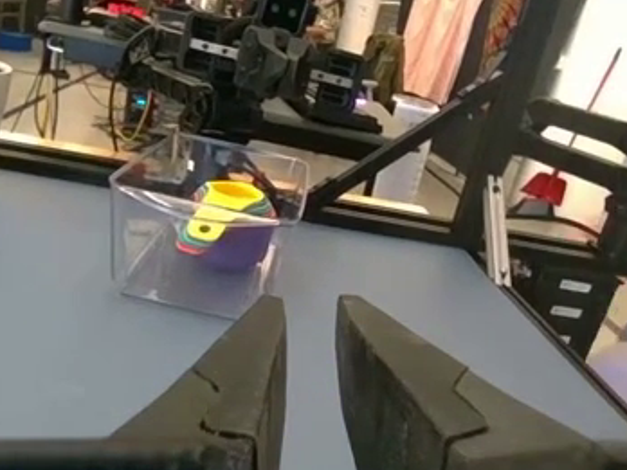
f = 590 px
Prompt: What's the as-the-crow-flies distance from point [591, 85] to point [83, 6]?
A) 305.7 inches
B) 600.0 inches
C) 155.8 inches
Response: C) 155.8 inches

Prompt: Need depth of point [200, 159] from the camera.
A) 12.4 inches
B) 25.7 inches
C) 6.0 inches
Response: B) 25.7 inches

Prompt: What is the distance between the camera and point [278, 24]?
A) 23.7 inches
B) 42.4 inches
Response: A) 23.7 inches

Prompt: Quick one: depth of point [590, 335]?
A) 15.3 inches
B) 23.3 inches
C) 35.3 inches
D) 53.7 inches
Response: C) 35.3 inches

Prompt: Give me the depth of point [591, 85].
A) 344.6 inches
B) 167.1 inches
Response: B) 167.1 inches

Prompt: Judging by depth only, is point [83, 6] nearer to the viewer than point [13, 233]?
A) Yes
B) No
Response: B) No

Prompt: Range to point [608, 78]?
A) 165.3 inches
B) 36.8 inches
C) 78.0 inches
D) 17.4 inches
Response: A) 165.3 inches

